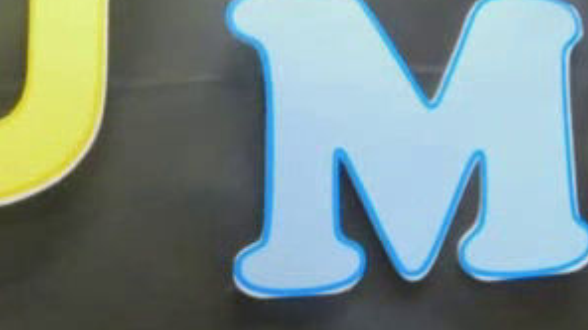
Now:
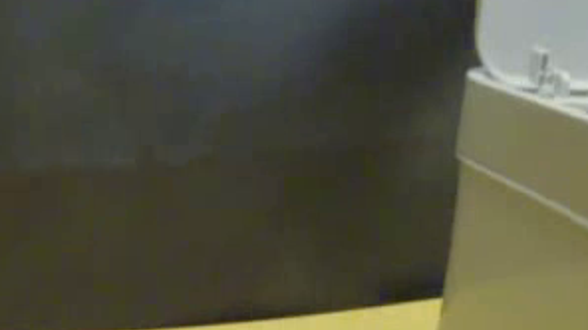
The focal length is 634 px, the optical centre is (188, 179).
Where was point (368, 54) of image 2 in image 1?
out of view
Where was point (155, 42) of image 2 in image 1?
out of view
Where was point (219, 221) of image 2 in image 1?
out of view
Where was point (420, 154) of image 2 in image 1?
out of view
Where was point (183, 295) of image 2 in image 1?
out of view
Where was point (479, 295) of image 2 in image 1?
out of view
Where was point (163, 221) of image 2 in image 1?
out of view
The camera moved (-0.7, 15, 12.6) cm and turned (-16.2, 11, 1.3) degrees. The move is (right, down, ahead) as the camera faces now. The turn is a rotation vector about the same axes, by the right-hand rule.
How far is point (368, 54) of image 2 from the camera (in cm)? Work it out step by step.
Same point in image 1: out of view, so can't triangulate
Depth ~ 52.6 cm
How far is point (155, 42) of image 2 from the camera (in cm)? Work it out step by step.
Same point in image 1: out of view, so can't triangulate
Depth ~ 50.2 cm
